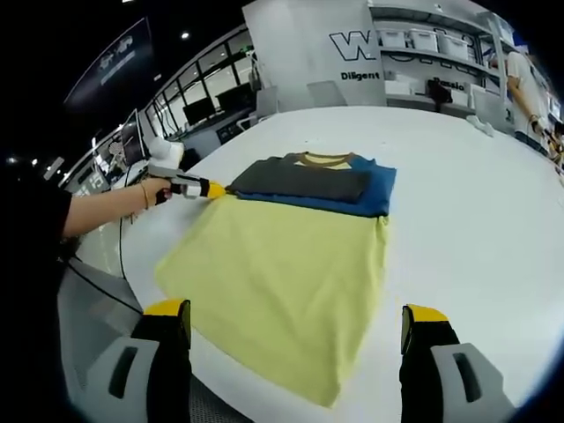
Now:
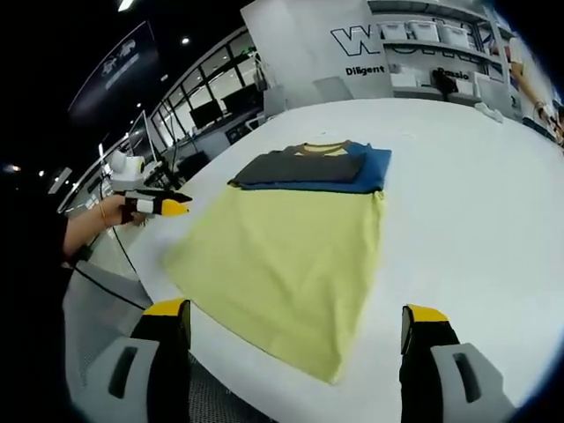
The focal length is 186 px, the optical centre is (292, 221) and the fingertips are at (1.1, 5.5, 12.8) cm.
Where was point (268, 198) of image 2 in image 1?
[266, 211]
